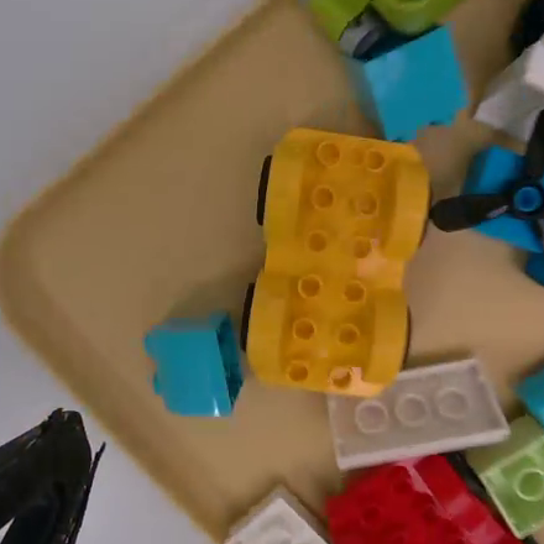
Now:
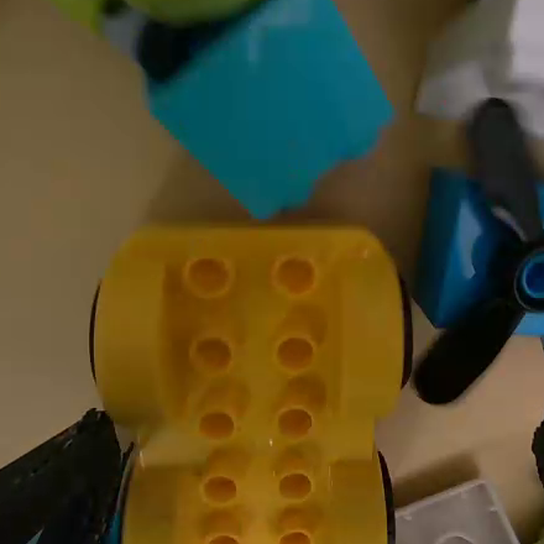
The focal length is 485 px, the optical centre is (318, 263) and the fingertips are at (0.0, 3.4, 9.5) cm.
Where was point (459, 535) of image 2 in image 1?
[455, 390]
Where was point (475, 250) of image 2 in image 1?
[494, 185]
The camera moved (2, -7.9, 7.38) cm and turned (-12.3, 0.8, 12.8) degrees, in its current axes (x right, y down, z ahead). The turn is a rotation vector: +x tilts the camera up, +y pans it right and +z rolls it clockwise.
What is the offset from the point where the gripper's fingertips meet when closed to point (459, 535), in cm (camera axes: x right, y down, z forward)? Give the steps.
In image 1: (455, 390)
Lens distortion: small
Without the rotation = (455, 390) rotated by (12.3, -0.8, -12.8) degrees = (457, 252)
Disparity in y = 252 − 535 = -283 px
Pixels from centre = 252 − 263 = -11 px
Depth = (focal length × move down − pixels from centre × move ahead) ÷ disparity = (485 × (-7.9) − (-11) × 7.38) ÷ (-283) = (-3831.5 − (-81.18)) ÷ (-283) = -3750.32 ÷ (-283) = 13.3 cm
Right of the camera = (x − centre x) × depth ÷ focal length = (459 − 318) × 13.3 ÷ 485 = 3.9 cm
Down from the camera = (y − centre y) × depth ÷ focal length = (535 − 263) × 13.3 ÷ 485 = 7.5 cm
From the fingertips = (right, down, depth) − fingertips = (3.9, 7.5, 13.3) − (0.0, 3.4, 9.5) = (3.9, 4.1, 3.8) cm
Would the fingertips close on that exact spot? no
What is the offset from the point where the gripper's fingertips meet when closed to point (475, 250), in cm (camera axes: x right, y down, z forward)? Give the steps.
In image 1: (494, 185)
Lens distortion: small
Without the rotation = (494, 185) rotated by (12.3, -0.8, -12.8) degrees = (463, 34)
Disparity in y = 34 − 250 = -216 px
Pixels from centre = 34 − 263 = -229 px
Depth = (focal length × move down − pixels from centre × move ahead) ÷ disparity = (485 × (-7.9) − (-229) × 7.38) ÷ (-216) = (-3831.5 − (-1690.02)) ÷ (-216) = -2141.48 ÷ (-216) = 9.9 cm
Right of the camera = (x − centre x) × depth ÷ focal length = (475 − 318) × 9.9 ÷ 485 = 3.2 cm
Down from the camera = (y − centre y) × depth ÷ focal length = (250 − 263) × 9.9 ÷ 485 = -0.3 cm
From the fingertips = (right, down, depth) − fingertips = (3.2, -0.3, 9.9) − (0.0, 3.4, 9.5) = (3.2, -3.7, 0.4) cm
Would the fingertips close on that exact spot? no
